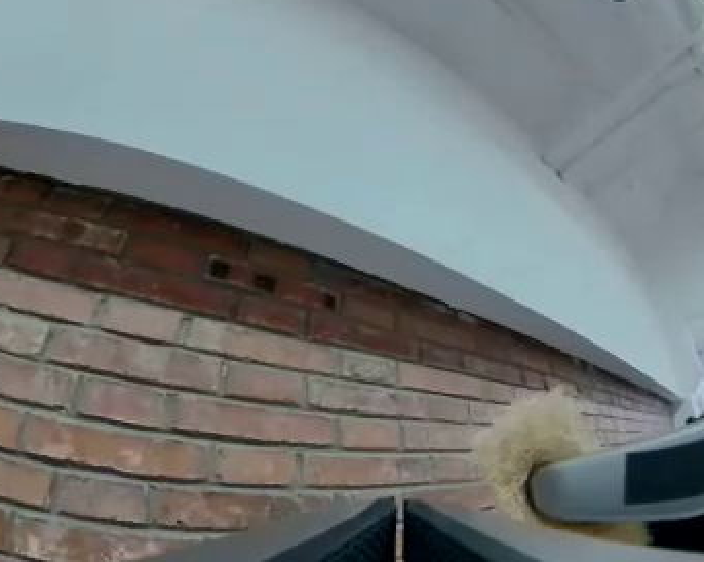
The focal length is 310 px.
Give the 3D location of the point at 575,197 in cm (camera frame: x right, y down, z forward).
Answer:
(152.7, -65.4, 186.5)

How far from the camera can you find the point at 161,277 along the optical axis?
452 millimetres

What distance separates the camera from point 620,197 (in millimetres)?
2256

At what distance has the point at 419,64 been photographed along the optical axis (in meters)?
1.374

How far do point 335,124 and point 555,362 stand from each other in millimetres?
962

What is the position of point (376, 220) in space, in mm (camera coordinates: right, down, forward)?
(40, -104, 534)

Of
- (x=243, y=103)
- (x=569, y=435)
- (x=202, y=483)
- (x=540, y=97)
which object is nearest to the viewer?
(x=569, y=435)

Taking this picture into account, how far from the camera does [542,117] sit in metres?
1.910

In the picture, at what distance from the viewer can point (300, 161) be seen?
1.720ft

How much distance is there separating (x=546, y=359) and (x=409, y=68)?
1275 mm

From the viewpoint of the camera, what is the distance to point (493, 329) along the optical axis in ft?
2.593

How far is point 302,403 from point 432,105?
1.106 meters

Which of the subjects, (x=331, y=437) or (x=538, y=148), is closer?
(x=331, y=437)

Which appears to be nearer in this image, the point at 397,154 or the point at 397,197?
the point at 397,197

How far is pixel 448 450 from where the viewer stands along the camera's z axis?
0.514 meters

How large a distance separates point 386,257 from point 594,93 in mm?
2362

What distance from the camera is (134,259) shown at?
447 millimetres

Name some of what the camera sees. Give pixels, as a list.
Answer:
- brick wall (48, 355)
